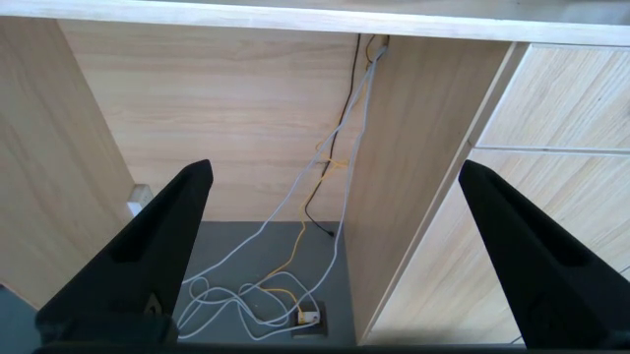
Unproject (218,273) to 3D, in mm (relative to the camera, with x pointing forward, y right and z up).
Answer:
(1144, -343, -303)

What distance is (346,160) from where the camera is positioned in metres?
1.050

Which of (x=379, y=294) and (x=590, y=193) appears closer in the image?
(x=590, y=193)

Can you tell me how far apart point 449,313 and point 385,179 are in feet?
1.124

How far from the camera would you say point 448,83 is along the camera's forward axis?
17.74 inches

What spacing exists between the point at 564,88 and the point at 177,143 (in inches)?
36.95

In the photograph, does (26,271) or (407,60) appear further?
(26,271)

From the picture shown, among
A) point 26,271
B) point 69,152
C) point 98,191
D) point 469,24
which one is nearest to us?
point 469,24

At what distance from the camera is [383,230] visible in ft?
2.443

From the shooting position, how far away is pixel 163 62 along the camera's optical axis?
81.1 centimetres

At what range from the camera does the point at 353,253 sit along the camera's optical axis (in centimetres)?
106.7

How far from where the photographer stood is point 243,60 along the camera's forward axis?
81.2cm

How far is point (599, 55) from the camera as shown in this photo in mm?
315

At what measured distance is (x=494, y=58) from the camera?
0.348m

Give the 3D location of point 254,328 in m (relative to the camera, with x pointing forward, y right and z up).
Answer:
(1.042, -0.198, -0.447)

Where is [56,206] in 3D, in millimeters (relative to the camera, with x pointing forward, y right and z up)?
(758, -599, -45)

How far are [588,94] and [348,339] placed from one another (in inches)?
36.15

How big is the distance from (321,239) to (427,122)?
79.4 centimetres

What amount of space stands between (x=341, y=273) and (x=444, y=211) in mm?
733

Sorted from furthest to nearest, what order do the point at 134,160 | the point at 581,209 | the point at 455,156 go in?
the point at 134,160 > the point at 581,209 > the point at 455,156

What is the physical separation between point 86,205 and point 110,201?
0.104 metres

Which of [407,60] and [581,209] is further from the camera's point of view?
[407,60]

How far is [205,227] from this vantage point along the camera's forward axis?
1.266 m
